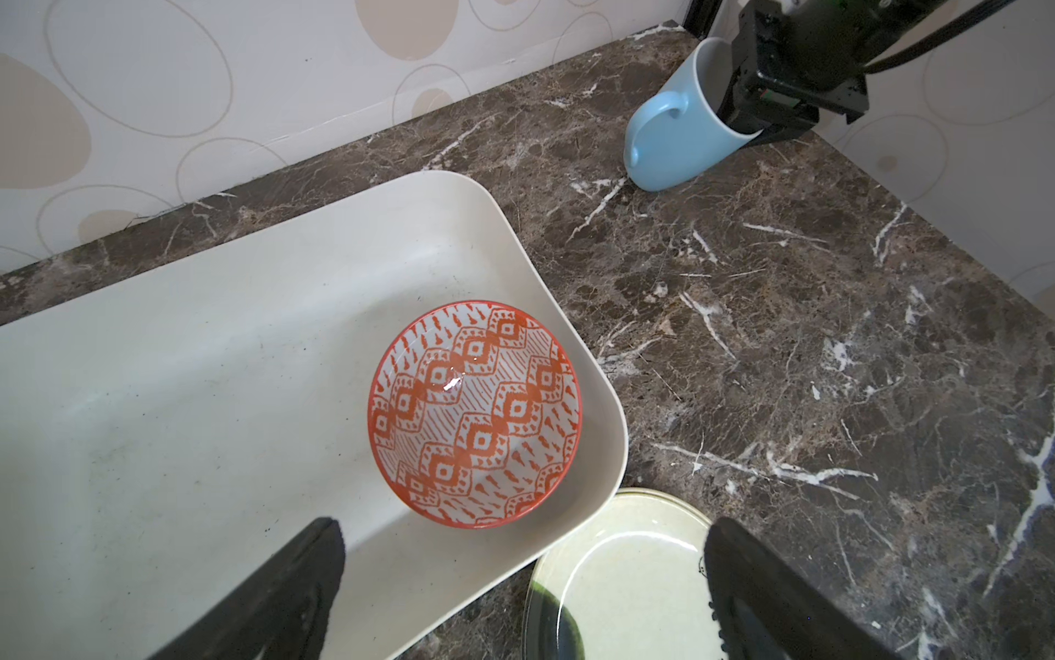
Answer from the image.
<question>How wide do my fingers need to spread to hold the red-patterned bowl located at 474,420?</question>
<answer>about 0.117 m</answer>
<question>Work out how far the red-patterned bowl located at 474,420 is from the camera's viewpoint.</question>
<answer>about 0.249 m</answer>
